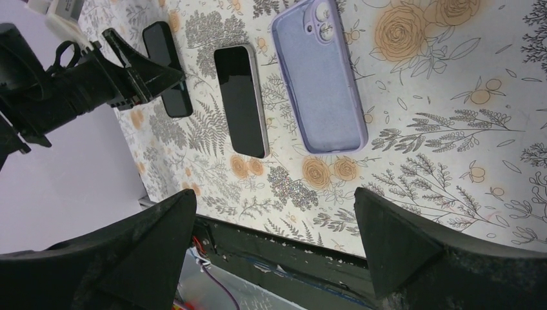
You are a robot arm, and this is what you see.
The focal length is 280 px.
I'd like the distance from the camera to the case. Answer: Approx. 282 mm
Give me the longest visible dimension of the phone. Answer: Approx. 146 mm
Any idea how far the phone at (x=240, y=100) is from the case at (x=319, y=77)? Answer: Approx. 124 mm
